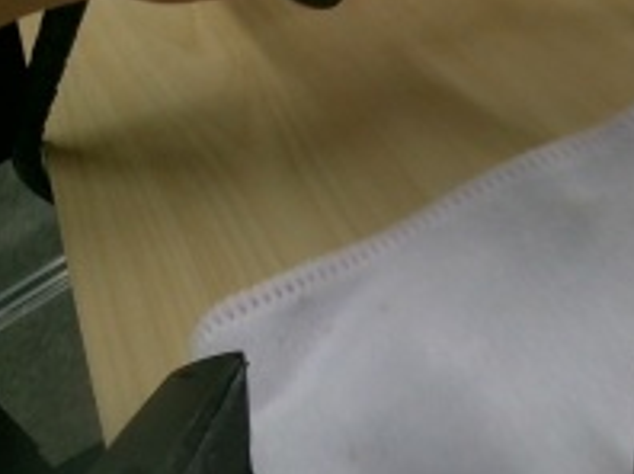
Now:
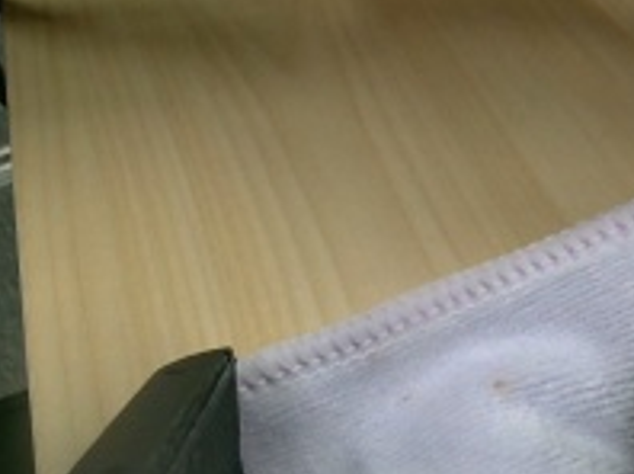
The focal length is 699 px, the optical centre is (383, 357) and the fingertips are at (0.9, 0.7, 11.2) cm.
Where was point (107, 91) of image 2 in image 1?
[126, 184]
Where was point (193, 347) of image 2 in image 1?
[206, 353]
